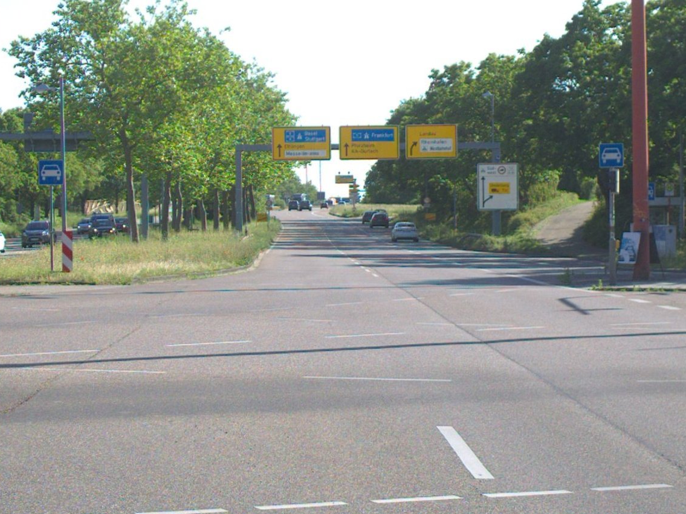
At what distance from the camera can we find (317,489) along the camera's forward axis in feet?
40.0

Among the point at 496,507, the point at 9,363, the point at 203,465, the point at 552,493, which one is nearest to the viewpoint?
the point at 496,507

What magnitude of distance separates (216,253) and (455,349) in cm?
3641

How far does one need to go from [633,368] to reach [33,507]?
1119 cm

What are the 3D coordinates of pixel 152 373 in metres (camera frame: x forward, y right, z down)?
(20.52, -1.90, 1.15)

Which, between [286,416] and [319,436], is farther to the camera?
[286,416]

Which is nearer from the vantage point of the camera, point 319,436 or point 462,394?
point 319,436

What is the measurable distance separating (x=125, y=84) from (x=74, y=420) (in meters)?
63.3

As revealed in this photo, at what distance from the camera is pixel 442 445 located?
47.6 feet

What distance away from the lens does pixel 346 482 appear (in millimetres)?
12365

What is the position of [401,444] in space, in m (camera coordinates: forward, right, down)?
(14.61, 0.41, 1.31)

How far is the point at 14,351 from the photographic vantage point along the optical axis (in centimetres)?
2441

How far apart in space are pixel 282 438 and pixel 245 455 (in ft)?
3.17

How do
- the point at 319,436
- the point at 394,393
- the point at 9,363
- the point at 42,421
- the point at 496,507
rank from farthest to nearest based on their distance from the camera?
1. the point at 9,363
2. the point at 394,393
3. the point at 42,421
4. the point at 319,436
5. the point at 496,507

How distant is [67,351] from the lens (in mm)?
24408

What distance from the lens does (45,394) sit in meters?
18.3

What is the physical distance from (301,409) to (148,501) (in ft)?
18.3

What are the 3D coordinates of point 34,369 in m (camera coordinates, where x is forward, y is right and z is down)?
(21.13, -3.16, 1.15)

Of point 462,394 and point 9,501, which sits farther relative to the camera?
point 462,394

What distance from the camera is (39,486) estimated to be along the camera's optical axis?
480 inches

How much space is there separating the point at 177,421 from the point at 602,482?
4.42 meters

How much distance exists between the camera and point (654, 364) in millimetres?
22499

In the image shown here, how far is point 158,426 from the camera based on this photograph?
51.1ft
